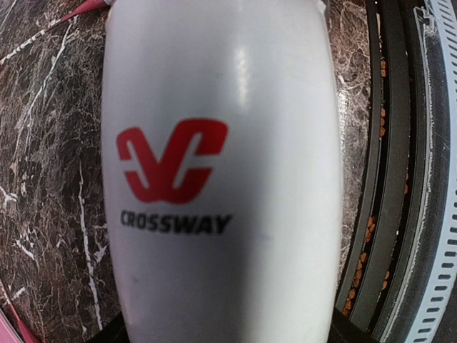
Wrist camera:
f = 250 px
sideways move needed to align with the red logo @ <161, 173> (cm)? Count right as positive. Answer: -1.5
